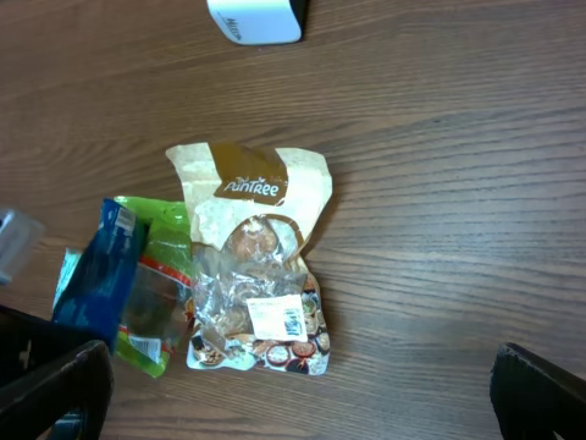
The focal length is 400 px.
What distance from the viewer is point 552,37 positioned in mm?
314

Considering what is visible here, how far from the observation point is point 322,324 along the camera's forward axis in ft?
1.09

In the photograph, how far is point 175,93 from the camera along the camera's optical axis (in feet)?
1.53

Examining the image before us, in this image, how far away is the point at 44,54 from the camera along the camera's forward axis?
0.58 metres

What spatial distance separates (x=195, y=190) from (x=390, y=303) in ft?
0.68

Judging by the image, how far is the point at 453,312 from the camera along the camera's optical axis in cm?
31.7

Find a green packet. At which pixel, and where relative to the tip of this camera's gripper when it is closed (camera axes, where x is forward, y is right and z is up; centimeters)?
(150, 293), offset (29.2, -14.0, -3.7)

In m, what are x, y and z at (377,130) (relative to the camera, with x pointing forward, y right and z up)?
(0.362, 0.078, 0.082)

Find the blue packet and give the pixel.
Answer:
[95, 275]

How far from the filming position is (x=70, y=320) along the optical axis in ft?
0.95

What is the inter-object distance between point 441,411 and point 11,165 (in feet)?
2.07

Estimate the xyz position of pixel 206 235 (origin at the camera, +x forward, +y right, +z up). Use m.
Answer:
(0.360, -0.078, -0.014)

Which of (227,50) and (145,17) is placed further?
(145,17)

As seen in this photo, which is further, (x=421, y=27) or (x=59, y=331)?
(x=421, y=27)

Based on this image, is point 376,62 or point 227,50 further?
point 227,50

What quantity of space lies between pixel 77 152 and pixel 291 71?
310 mm

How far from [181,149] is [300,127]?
11.7 cm

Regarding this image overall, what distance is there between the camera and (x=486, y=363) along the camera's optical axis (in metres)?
0.30

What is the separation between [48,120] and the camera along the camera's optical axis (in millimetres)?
555
